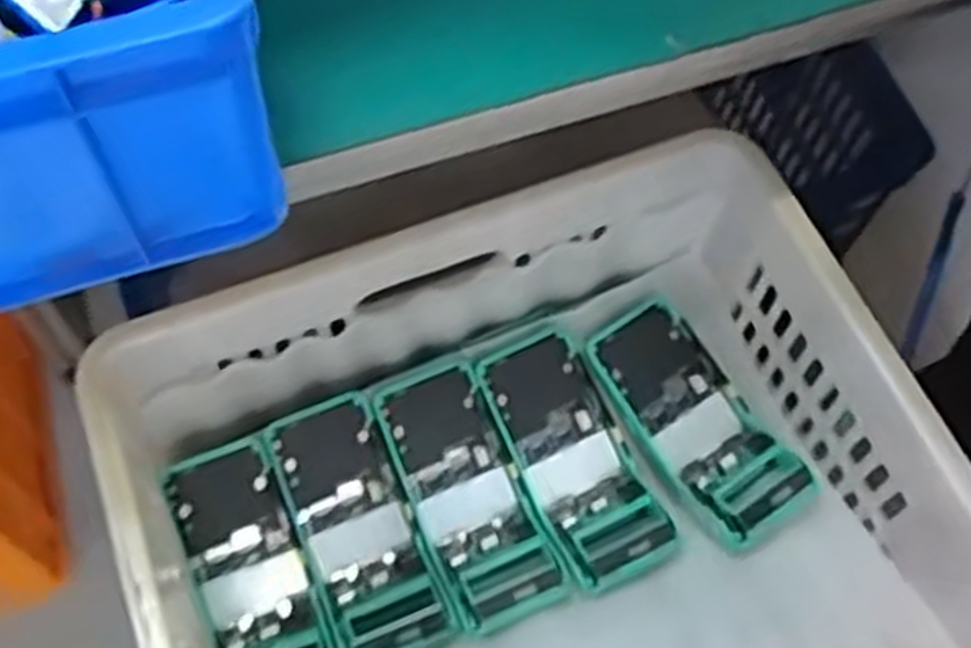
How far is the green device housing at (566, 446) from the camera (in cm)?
73.7
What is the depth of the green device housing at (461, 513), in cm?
72.6
